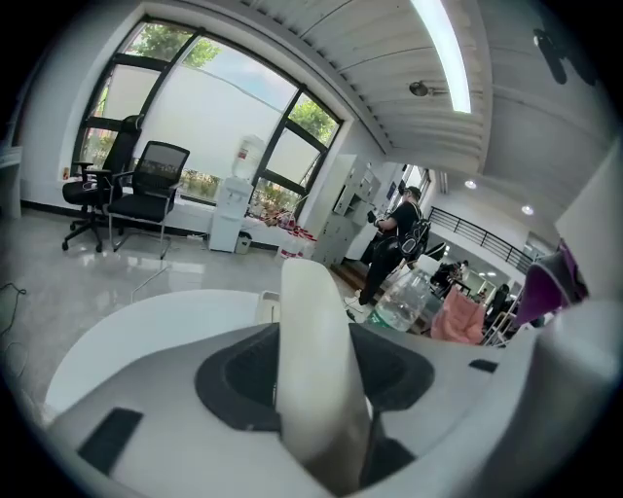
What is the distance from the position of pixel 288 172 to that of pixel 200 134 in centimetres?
138.8

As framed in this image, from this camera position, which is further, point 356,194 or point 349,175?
point 356,194

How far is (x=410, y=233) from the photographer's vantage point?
4.155 feet

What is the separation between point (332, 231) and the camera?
2.290 metres

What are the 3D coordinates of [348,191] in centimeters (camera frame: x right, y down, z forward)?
(53.7, -88.5, 207.8)

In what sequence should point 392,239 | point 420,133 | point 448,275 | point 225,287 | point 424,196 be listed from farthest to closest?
point 424,196 > point 448,275 > point 420,133 > point 392,239 > point 225,287

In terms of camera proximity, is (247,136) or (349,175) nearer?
(247,136)

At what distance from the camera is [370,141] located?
7.734 feet

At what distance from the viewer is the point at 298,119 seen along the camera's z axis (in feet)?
5.962

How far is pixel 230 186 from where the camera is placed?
4.331ft

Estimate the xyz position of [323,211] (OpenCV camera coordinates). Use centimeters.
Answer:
(15.9, -58.2, 216.7)

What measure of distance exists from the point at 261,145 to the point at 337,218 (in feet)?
4.711

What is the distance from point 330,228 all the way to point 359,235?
2.766 ft

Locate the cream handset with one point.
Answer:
(313, 361)

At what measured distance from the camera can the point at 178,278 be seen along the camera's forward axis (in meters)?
0.934

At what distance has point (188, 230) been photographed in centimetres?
142.7

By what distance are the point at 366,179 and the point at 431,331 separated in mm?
2389

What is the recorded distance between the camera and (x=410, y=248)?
4.061 feet
